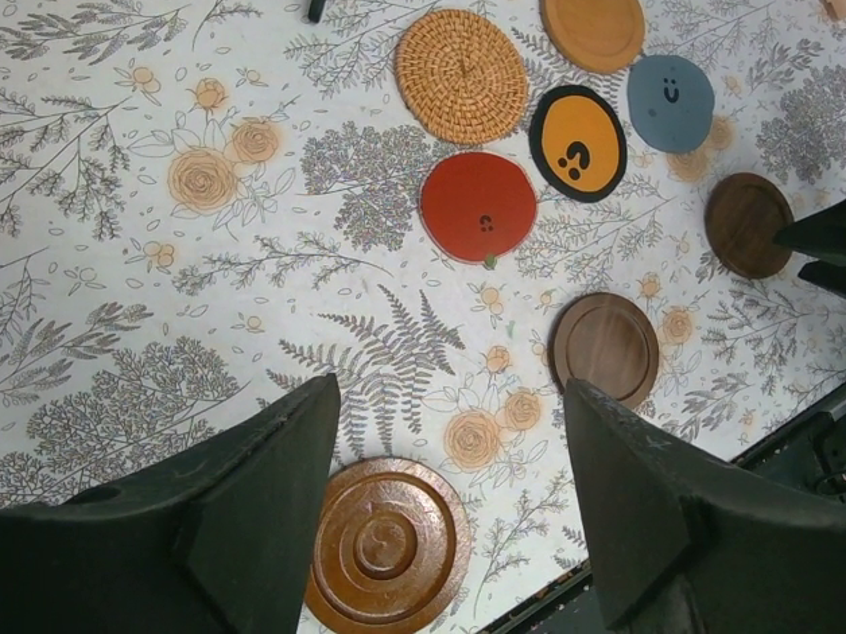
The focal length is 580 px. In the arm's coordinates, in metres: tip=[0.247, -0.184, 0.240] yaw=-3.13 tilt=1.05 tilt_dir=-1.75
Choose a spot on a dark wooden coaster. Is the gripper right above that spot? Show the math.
Dark wooden coaster: at (746, 210)
Where the gripper would land: (338, 398)
Offset right in the image ≈ 0.328 m
Offset up in the image ≈ 0.156 m
Image right, in the arm's axes = (cos(yaw), sin(yaw)) = (cos(-3.13), sin(-3.13)) = (-1.000, -0.012)
Image up, in the arm's axes = (-sin(yaw), cos(yaw)) = (0.012, -1.000)
Move = offset right × image right + offset up × image up = 0.328 × (-1.000, -0.012) + 0.156 × (0.012, -1.000) = (-0.326, -0.160) m
New position = tip + move = (0.247, -0.184) + (-0.326, -0.160) = (-0.079, -0.344) m
Length of the move = √((-0.326)² + (-0.160)²) = 0.363 m
Lined up (within 0.02 m)? 0.363 ≥ 0.02, so no
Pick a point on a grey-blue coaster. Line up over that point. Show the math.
Grey-blue coaster: at (671, 89)
Where the gripper would land: (338, 398)
Offset right in the image ≈ 0.260 m
Offset up in the image ≈ 0.252 m
Image right, in the arm's axes = (cos(yaw), sin(yaw)) = (cos(-3.13), sin(-3.13)) = (-1.000, -0.012)
Image up, in the arm's axes = (-sin(yaw), cos(yaw)) = (0.012, -1.000)
Move = offset right × image right + offset up × image up = 0.260 × (-1.000, -0.012) + 0.252 × (0.012, -1.000) = (-0.257, -0.255) m
New position = tip + move = (0.247, -0.184) + (-0.257, -0.255) = (-0.010, -0.439) m
Length of the move = √((-0.257)² + (-0.255)²) = 0.362 m
Lined up before the move (within 0.02 m)? 0.362 ≥ 0.02, so no
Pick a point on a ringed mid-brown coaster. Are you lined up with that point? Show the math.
Ringed mid-brown coaster: at (461, 74)
Where the gripper would land: (338, 398)
Offset right in the image ≈ 0.077 m
Offset up in the image ≈ 0.228 m
Image right, in the arm's axes = (cos(yaw), sin(yaw)) = (cos(-3.13), sin(-3.13)) = (-1.000, -0.012)
Image up, in the arm's axes = (-sin(yaw), cos(yaw)) = (0.012, -1.000)
Move = offset right × image right + offset up × image up = 0.077 × (-1.000, -0.012) + 0.228 × (0.012, -1.000) = (-0.074, -0.229) m
New position = tip + move = (0.247, -0.184) + (-0.074, -0.229) = (0.173, -0.413) m
Length of the move = √((-0.074)² + (-0.229)²) = 0.241 m
Lined up (within 0.02 m)? 0.241 ≥ 0.02, so no
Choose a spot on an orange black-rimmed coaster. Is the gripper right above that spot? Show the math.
Orange black-rimmed coaster: at (575, 128)
Where the gripper would land: (338, 398)
Offset right in the image ≈ 0.169 m
Offset up in the image ≈ 0.204 m
Image right, in the arm's axes = (cos(yaw), sin(yaw)) = (cos(-3.13), sin(-3.13)) = (-1.000, -0.012)
Image up, in the arm's axes = (-sin(yaw), cos(yaw)) = (0.012, -1.000)
Move = offset right × image right + offset up × image up = 0.169 × (-1.000, -0.012) + 0.204 × (0.012, -1.000) = (-0.167, -0.206) m
New position = tip + move = (0.247, -0.184) + (-0.167, -0.206) = (0.080, -0.390) m
Length of the move = √((-0.167)² + (-0.206)²) = 0.265 m
Lined up (within 0.02 m)? 0.265 ≥ 0.02, so no
